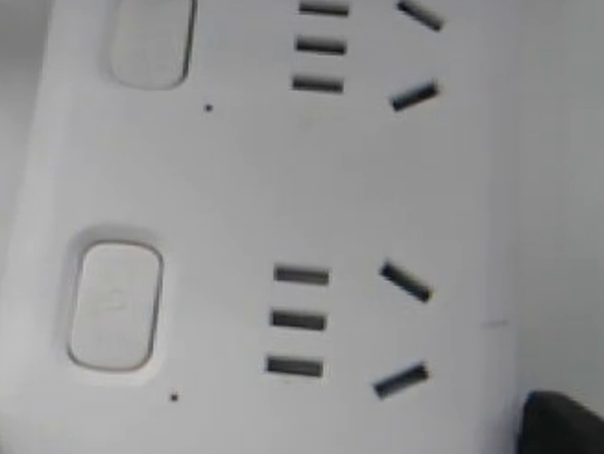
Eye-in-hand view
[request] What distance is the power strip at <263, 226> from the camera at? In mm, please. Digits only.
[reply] 110
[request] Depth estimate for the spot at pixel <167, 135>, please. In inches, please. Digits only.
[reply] 4
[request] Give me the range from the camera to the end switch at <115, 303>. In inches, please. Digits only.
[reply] 4
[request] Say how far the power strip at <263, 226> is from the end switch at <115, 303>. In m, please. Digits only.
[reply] 0.02
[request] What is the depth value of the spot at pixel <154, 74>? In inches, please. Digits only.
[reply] 5
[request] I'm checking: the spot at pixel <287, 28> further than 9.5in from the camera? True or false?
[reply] False.
